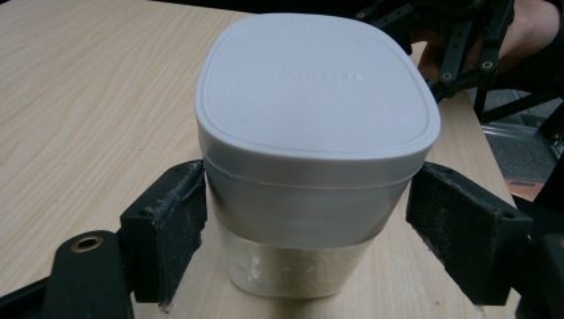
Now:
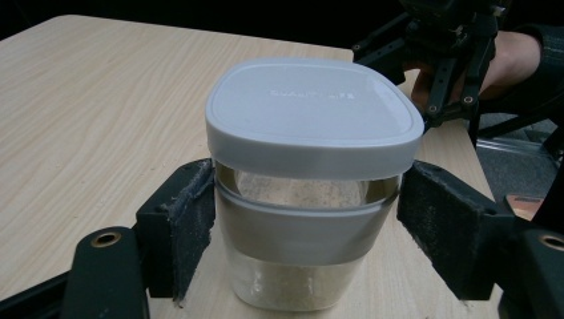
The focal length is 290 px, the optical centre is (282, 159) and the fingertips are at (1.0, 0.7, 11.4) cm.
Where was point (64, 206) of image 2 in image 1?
[44, 189]
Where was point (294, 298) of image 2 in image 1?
[296, 284]
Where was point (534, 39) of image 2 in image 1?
[552, 5]
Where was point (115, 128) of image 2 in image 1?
[99, 106]
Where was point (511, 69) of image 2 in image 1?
[528, 37]
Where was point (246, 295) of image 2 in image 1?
[243, 282]
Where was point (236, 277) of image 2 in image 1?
[231, 262]
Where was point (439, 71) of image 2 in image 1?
[453, 36]
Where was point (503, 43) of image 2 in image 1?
[521, 8]
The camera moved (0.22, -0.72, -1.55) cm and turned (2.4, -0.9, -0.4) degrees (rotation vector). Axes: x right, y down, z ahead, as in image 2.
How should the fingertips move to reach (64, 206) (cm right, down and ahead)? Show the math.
Match in image 1: (44, 189)
Lens distortion: small
With the camera's turn undone = (44, 189) rotated by (-2.4, 0.9, 0.4) degrees = (50, 199)
Shift in x = 50 − 64 = -14 px
Pixels from centre = 50 − 282 = -232 px
Depth = (focal length × move right − pixels from centre × move ahead) / shift = (290 × 0.22 − (-232) × (-1.55)) / (-14) = (63.8 − 359.6) / (-14) = -295.8 / (-14) = 21.1 cm
Right of the camera ≈ -16.0 cm
Down from the camera ≈ 3.5 cm
From the fingertips = (right, down, depth) − fingertips = (-16.0, 3.5, 21.1) − (1.0, 0.7, 11.4) = (-17.0, 2.8, 9.7) cm
If I closed now, would that point be between the fingertips? no
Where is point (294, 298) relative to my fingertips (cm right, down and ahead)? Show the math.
Match in image 1: (296, 284)
Lens distortion: small
With the camera's turn undone = (296, 284) rotated by (-2.4, 0.9, 0.4) degrees = (300, 299)
Shift in x = 300 − 294 = 6 px, too small to triangulate
Estimated depth ≈ 15.0 cm
Right of the camera = (x − centre x) × depth / focal length = (294 − 282) × 15.0 / 290 = 0.6 cm
Down from the camera = (y − centre y) × depth / focal length = (298 − 159) × 15.0 / 290 = 7.2 cm
From the fingertips = (right, down, depth) − fingertips = (0.6, 7.2, 15.0) − (1.0, 0.7, 11.4) = (-0.4, 6.5, 3.6) cm
If I closed now, would that point be between the fingertips? no
